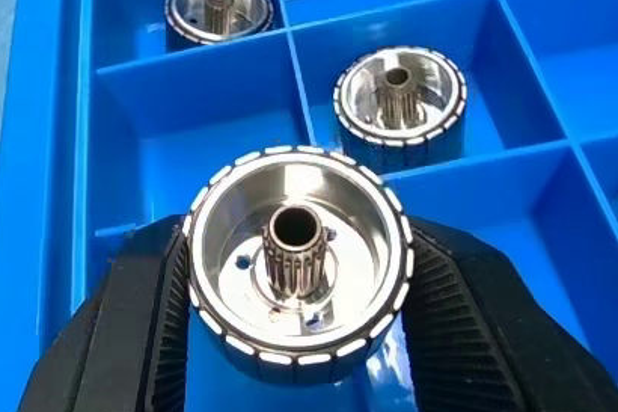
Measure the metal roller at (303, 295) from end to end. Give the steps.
Physical size: about 3.7 cm
Edges: (290, 147), (311, 382)
Apparent size = sqrt((311 - 290)^2 + (382 - 147)^2) = 236 px
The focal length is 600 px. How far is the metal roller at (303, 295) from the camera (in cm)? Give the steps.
Distance = focal length * physical size / apparent size = 600 * 3.7 / 236 = 9.4 cm
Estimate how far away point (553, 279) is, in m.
0.143
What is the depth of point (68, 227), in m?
0.127
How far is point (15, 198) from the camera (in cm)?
12.4
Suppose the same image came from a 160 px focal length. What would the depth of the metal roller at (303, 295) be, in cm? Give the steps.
Distance = focal length * physical size / apparent size = 160 * 3.7 / 236 = 2.5 cm
